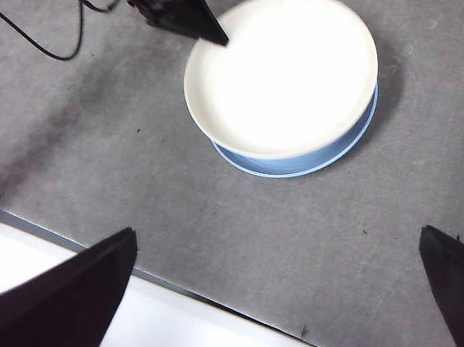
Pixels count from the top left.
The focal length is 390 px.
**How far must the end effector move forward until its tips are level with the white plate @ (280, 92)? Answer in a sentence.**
The white plate @ (280, 92) is 0.319 metres ahead.

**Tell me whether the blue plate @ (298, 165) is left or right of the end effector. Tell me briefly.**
Going by the photo, right.

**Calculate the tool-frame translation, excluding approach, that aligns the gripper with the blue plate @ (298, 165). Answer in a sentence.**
Shift 0.021 metres right and 0.090 metres down.

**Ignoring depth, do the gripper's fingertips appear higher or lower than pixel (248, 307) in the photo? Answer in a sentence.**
The gripper's fingertips are higher in the photo.

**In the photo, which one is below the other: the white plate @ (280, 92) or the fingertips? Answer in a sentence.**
The fingertips appear below the white plate @ (280, 92) in the photo.

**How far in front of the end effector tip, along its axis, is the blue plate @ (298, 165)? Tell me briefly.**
Approximately 0.261 metres.

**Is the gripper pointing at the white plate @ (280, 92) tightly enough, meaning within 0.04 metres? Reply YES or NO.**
YES

